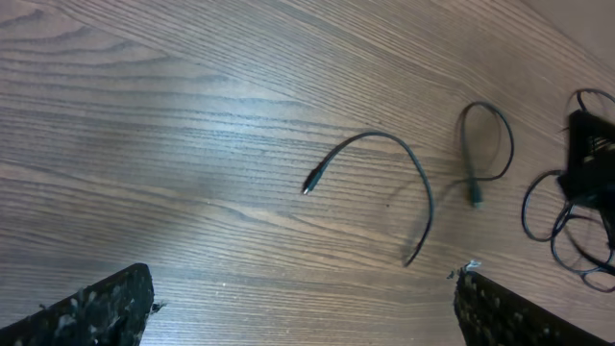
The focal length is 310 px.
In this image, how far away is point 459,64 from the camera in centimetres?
42.4

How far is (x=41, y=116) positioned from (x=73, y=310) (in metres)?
0.259

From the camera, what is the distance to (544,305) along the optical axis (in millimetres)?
562

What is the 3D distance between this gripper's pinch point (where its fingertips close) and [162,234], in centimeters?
24.2

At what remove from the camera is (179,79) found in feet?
0.941

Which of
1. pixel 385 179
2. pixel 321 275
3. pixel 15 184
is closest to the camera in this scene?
pixel 15 184

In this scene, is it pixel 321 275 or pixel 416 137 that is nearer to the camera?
pixel 321 275

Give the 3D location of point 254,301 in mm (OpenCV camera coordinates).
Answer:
(-59, 138, 337)

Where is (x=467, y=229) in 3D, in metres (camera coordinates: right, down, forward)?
(0.236, 0.083, 0.461)

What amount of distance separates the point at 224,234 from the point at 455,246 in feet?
1.093

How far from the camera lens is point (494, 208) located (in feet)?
1.575

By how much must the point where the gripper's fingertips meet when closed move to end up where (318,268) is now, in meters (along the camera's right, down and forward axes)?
(0.013, 0.078, 0.270)

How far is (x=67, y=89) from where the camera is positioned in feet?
0.834

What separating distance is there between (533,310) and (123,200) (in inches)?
11.83

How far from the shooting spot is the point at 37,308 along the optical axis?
0.260m

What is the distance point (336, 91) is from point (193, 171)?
0.580ft

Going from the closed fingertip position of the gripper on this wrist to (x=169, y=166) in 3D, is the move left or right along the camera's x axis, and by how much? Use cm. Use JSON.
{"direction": "left", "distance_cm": 12.9}

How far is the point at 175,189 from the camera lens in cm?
29.4

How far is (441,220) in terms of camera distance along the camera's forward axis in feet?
1.434

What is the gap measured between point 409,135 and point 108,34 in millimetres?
337

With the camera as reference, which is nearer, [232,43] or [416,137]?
[232,43]

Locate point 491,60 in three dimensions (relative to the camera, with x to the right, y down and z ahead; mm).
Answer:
(265, -164, 448)

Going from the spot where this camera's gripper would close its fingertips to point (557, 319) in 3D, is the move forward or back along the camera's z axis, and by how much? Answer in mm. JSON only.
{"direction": "back", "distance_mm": 31}

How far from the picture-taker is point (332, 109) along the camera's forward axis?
35.3 cm

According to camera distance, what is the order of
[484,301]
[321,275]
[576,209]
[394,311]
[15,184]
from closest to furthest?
1. [484,301]
2. [15,184]
3. [321,275]
4. [394,311]
5. [576,209]

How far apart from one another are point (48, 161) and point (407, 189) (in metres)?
0.377

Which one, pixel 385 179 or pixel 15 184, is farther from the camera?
pixel 385 179
